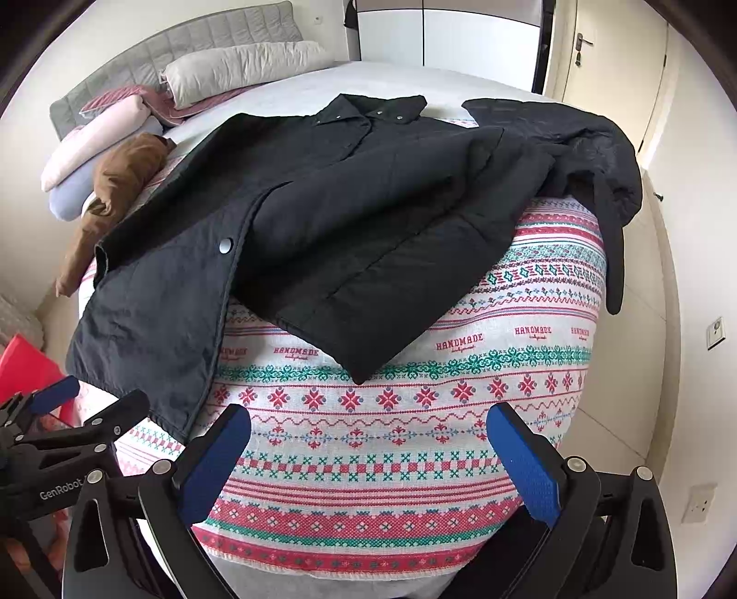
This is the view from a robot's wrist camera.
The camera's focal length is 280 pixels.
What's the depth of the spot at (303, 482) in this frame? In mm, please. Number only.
165
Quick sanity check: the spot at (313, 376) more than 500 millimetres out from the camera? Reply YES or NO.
NO
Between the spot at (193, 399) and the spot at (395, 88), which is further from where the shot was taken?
spot at (395, 88)
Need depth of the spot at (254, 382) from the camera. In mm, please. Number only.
223
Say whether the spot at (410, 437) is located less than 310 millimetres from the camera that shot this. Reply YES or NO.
YES
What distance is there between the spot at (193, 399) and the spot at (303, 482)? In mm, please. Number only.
120
